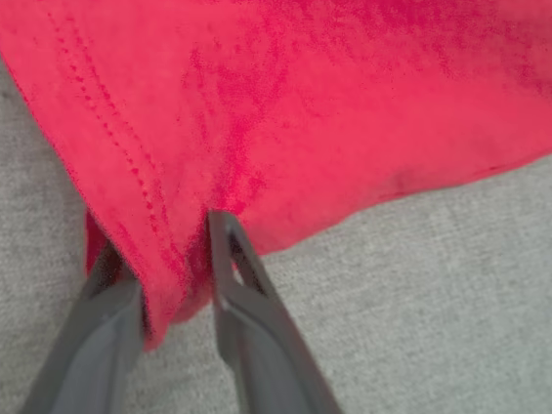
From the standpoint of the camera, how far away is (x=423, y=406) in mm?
141

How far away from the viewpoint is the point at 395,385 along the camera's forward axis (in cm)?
13.9

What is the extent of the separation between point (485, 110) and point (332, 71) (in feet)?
0.177

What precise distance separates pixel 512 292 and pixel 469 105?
6.1 cm

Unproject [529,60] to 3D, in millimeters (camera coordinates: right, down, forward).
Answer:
(80, -47, 165)

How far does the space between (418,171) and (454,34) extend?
4.6cm

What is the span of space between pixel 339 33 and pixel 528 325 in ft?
0.359

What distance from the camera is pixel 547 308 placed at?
173 mm

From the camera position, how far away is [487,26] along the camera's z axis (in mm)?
157

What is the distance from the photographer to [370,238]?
0.481 ft

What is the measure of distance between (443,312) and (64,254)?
110 millimetres

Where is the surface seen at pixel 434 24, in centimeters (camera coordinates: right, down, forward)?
(4.7, -5.4, 15.1)

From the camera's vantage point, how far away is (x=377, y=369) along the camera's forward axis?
0.451 ft

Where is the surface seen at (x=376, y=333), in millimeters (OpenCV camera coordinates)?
(27, 35, 140)

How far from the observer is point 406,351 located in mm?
143

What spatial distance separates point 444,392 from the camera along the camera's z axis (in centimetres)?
14.5

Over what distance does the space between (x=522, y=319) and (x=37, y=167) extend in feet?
0.502

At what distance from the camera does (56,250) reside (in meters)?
0.106
